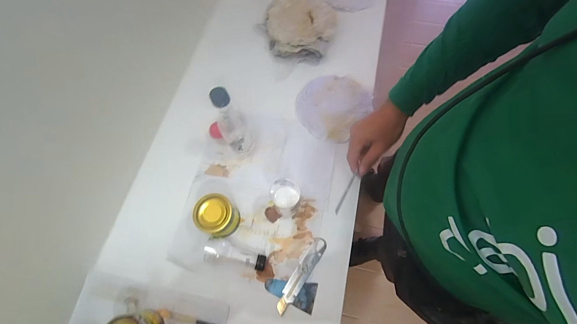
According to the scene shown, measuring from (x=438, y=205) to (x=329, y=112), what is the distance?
39.7 centimetres

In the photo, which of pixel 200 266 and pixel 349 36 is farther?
pixel 349 36

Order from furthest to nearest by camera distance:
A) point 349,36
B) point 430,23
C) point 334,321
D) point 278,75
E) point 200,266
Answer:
point 430,23
point 349,36
point 278,75
point 200,266
point 334,321

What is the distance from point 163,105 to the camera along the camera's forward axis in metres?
0.652

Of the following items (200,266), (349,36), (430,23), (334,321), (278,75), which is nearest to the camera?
(334,321)

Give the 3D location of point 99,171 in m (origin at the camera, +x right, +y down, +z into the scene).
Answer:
(-0.396, 0.020, 0.569)

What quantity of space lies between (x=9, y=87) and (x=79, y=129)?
0.119 meters

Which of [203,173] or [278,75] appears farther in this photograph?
[278,75]

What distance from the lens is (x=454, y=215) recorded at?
0.279 metres

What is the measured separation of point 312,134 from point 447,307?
0.414 m

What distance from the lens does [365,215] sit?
1.289 m

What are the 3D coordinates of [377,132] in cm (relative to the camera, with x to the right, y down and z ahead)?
(15.7, -5.1, 48.1)

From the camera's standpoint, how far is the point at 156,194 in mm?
604

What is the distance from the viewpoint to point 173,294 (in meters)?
0.523

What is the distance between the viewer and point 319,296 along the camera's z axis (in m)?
0.513

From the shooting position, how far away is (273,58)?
28.73 inches

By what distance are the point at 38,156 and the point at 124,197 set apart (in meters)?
0.164

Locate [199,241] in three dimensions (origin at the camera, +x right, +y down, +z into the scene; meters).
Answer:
(-0.189, 0.168, 0.575)

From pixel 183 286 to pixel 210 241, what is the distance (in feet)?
0.351

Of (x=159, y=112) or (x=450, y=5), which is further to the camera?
(x=450, y=5)

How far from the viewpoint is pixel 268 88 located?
701 mm

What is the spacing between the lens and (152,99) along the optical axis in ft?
2.094

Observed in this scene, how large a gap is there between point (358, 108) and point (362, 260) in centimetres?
82.5
